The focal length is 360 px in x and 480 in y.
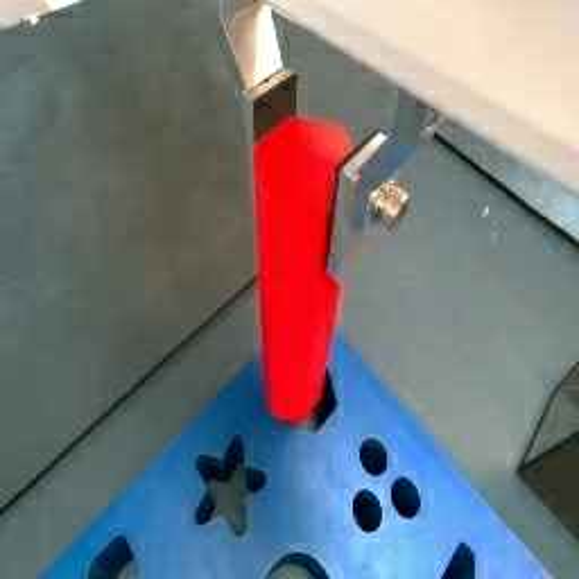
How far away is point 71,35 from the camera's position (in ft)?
0.808

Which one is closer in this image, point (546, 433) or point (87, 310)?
point (87, 310)

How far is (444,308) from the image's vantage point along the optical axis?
0.352m

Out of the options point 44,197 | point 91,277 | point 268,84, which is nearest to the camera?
point 268,84

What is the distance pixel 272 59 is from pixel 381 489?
0.197 meters

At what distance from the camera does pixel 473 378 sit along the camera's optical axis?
319 mm

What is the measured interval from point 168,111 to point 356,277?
0.686 ft

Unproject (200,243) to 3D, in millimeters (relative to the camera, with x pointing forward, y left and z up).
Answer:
(310, 72, 32)

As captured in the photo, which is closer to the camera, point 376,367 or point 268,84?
point 268,84

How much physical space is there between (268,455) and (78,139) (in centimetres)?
21.4

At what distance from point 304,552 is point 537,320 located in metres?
0.298

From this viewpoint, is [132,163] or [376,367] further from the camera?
[376,367]

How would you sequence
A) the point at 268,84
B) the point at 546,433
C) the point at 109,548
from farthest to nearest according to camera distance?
the point at 546,433
the point at 109,548
the point at 268,84

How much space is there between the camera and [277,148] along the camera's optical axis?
0.431 ft

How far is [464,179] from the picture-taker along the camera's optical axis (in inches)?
17.41

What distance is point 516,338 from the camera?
13.42 inches

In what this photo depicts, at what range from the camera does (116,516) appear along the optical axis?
8.28 inches

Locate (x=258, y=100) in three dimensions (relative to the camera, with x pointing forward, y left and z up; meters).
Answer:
(0.124, 0.008, 0.050)

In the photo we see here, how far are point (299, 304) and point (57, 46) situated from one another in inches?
8.94

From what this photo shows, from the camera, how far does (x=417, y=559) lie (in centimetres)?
20.9

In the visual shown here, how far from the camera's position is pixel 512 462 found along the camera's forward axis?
287 mm

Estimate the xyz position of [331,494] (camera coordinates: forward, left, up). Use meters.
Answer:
(0.223, -0.031, -0.096)

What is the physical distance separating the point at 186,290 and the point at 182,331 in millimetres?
27
